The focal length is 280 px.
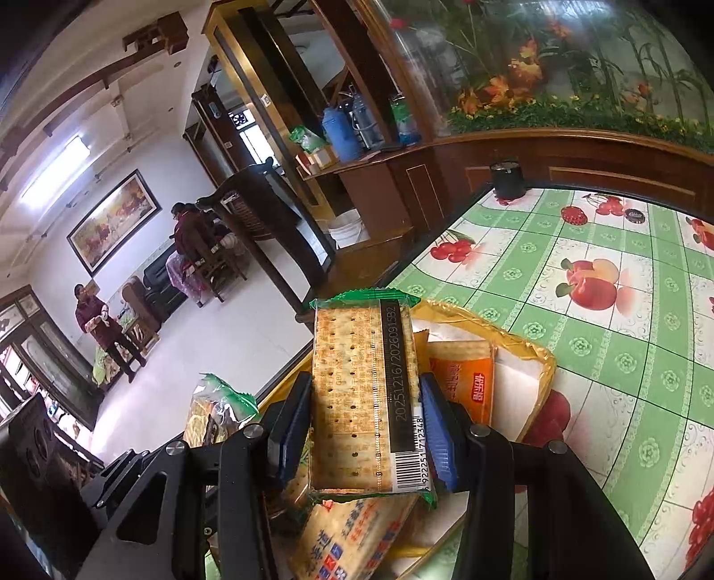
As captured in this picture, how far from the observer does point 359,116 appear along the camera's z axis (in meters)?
1.270

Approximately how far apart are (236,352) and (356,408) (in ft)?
6.745

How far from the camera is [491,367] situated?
0.582 feet

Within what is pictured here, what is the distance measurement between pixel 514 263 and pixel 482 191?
8.96 inches

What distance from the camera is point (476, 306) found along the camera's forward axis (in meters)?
0.271

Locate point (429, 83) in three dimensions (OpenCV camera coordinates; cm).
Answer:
(30.4, -103.6, 93.4)

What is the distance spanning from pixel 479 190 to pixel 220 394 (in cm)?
50.8

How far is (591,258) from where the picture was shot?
0.236m

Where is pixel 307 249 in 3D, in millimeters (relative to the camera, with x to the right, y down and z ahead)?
(-210, -214, 989)

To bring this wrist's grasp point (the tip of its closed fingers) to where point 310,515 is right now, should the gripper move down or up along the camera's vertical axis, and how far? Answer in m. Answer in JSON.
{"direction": "down", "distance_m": 0.091}

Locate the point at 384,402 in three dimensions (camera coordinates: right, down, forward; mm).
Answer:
(8, 37, 103)

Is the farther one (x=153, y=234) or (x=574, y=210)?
(x=153, y=234)

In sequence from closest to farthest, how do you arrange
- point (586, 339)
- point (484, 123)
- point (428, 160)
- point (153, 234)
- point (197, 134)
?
1. point (586, 339)
2. point (484, 123)
3. point (428, 160)
4. point (197, 134)
5. point (153, 234)

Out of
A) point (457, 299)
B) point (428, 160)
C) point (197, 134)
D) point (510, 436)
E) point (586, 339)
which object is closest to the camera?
point (510, 436)

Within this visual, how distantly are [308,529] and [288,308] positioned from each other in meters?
1.965

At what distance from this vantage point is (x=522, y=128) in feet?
2.551

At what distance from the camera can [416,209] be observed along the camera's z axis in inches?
53.70

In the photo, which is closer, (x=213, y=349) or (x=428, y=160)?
(x=428, y=160)

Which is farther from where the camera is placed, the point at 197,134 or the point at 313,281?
the point at 197,134

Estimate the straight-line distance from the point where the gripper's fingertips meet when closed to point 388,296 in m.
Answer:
0.044

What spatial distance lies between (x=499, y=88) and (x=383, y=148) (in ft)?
2.307

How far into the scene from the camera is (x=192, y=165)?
12.169 feet

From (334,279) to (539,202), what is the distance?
77.1 centimetres

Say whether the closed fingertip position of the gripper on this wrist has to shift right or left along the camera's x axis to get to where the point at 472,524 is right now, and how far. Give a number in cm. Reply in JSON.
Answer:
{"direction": "right", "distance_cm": 2.3}

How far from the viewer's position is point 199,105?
232.4cm

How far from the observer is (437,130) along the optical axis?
108.8 cm

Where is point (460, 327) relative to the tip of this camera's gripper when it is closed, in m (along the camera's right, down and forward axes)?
(0.082, -0.019, 0.097)
